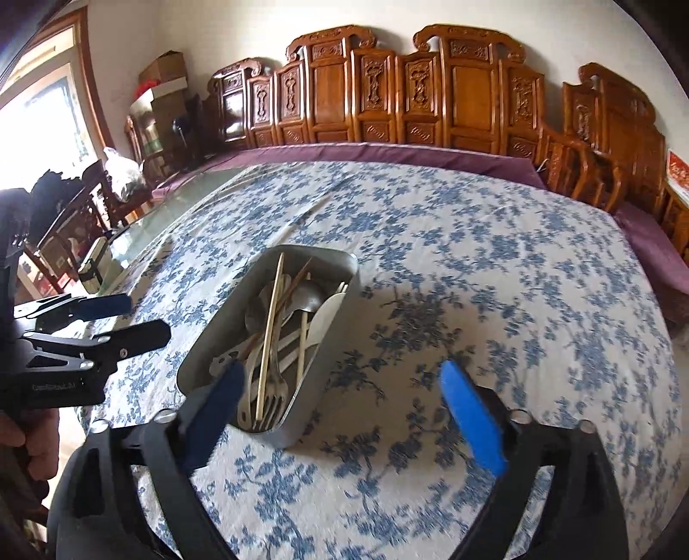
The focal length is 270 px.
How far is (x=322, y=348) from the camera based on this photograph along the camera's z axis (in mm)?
212

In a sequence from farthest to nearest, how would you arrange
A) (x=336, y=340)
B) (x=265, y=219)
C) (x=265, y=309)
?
1. (x=265, y=219)
2. (x=265, y=309)
3. (x=336, y=340)

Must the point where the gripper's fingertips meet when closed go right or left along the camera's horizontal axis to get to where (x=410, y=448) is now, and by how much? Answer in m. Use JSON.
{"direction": "right", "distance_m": 0.054}

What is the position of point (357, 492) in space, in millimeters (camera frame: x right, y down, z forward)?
(12, 160, 166)

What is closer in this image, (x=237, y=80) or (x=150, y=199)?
(x=237, y=80)

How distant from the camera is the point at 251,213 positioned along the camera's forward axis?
501mm

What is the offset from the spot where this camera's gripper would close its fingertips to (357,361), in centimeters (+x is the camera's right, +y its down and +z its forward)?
(1.3, 3.2, 12.4)

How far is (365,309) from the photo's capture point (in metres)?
0.296

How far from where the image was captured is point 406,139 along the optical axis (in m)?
1.075

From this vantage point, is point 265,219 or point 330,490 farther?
point 265,219

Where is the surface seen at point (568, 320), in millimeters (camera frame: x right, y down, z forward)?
(276, 36, 236)

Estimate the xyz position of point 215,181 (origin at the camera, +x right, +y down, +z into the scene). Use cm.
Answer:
(-40.4, -34.7, 72.4)

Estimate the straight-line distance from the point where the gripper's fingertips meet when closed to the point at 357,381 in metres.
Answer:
0.120

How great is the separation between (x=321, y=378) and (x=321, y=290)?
4.54 inches

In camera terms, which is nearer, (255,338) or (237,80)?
(255,338)

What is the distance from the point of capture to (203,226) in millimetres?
507

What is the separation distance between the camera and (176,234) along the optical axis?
501 mm

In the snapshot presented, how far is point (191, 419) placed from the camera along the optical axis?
0.067 meters

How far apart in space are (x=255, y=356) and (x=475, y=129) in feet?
3.984

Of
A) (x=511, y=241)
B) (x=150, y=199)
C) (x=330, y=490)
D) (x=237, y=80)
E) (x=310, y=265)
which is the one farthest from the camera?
(x=150, y=199)

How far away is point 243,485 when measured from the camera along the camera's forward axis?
17.4 centimetres

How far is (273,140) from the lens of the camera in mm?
1345

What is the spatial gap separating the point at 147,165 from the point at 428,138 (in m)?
1.651

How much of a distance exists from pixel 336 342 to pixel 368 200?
319 millimetres

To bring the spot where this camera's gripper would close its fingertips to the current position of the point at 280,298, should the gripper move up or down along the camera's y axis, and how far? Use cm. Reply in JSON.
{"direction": "up", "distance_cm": 2.8}

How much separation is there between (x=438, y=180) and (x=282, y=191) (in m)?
0.345

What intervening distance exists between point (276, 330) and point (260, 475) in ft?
0.467
